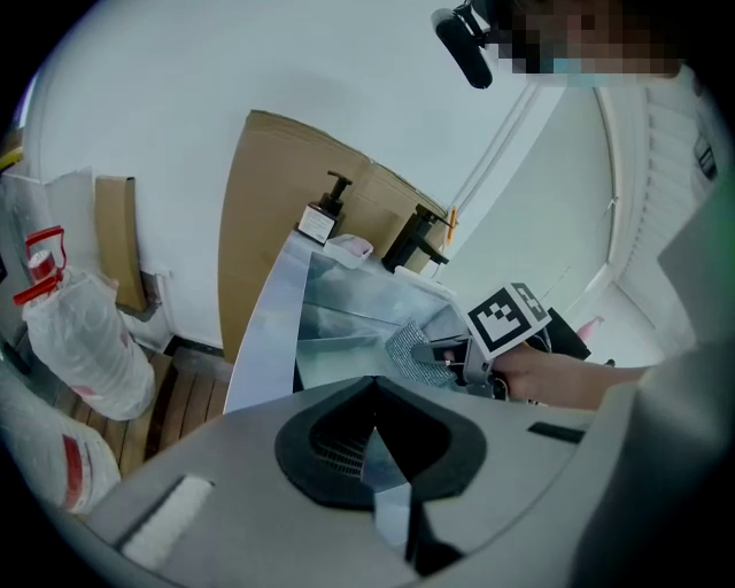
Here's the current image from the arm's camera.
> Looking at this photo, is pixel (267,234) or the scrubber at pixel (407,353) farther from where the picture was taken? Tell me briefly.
Pixel (267,234) is the more distant one.
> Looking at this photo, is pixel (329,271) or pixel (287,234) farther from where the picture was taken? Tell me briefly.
Pixel (287,234) is the more distant one.
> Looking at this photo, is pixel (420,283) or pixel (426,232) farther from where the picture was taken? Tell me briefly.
Pixel (420,283) is the more distant one.
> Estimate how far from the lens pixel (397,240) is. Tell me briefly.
About 410 mm.
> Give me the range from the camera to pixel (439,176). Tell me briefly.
Somewhere near 405 mm.
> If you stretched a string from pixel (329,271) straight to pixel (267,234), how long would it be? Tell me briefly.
It's about 220 mm.
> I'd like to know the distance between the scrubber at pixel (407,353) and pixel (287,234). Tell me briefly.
approx 396 mm
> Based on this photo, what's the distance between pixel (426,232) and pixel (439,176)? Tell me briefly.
It's about 195 mm.
